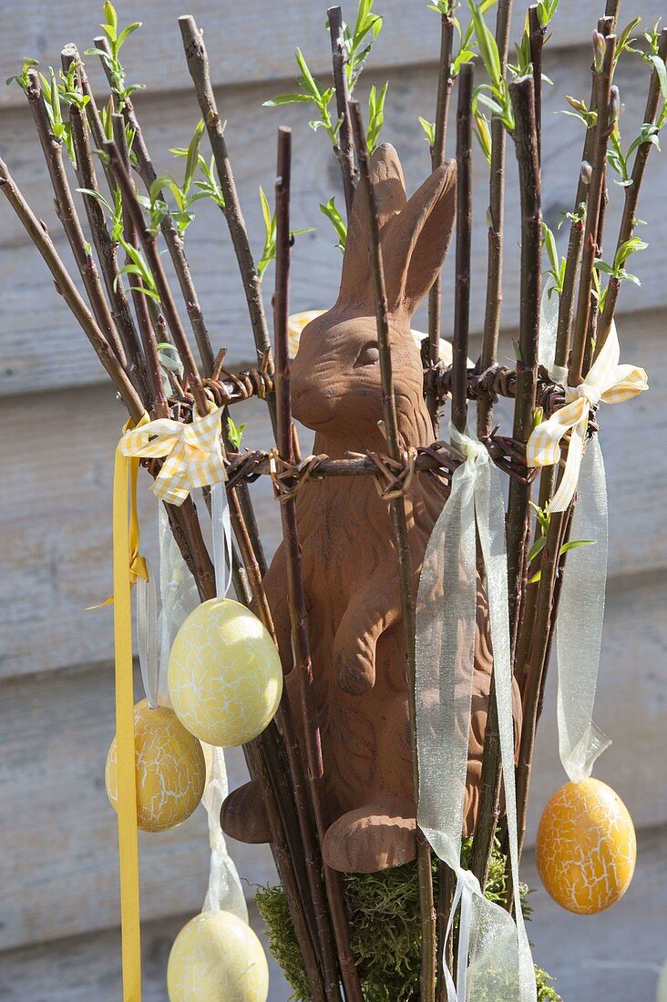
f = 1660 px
### For my lab report, what is the width of the hanging decorative egg at column 225, row 673?
4.6 cm

### Is the breadth of the orange crackle egg at column 586, row 847 smaller than 2 cm?
No

### How far apart are the hanging decorative egg at column 225, row 673 and the orange crackle egg at column 586, row 847 in real space, point to point?
20.1 cm

